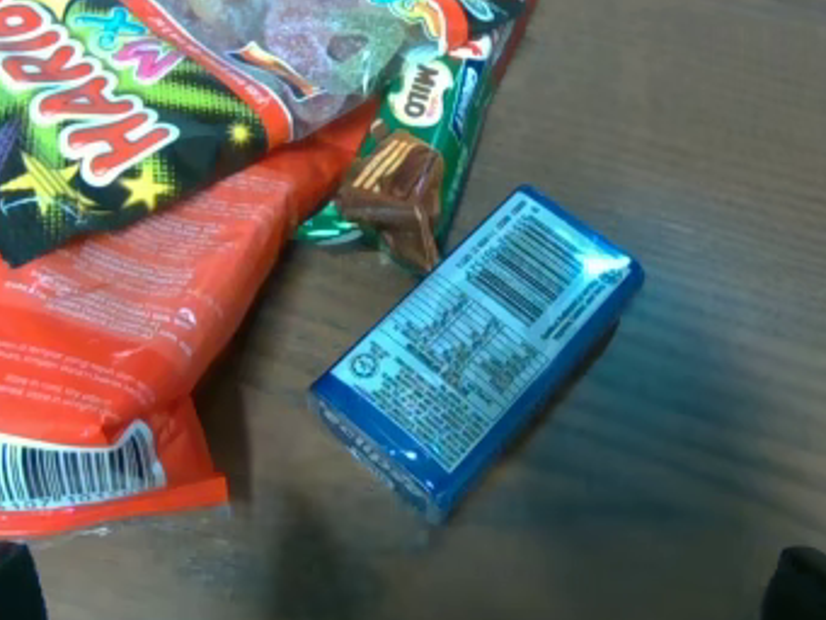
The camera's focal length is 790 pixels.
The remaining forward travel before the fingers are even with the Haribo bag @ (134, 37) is 14.1 cm.
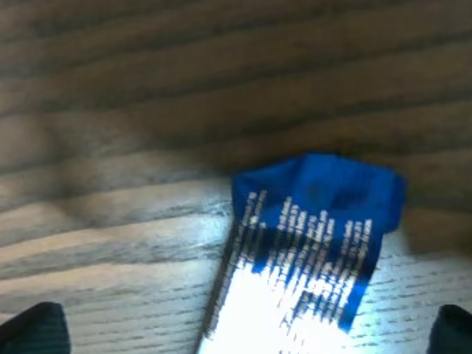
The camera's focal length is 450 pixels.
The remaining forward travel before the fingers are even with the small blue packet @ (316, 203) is 1.7 cm.
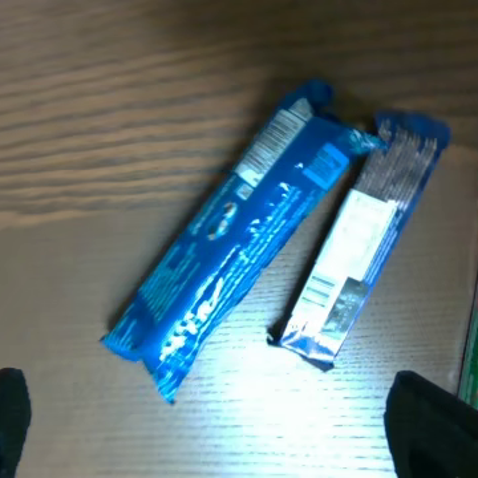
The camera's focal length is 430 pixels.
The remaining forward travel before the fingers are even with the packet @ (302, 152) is 12.2 cm.
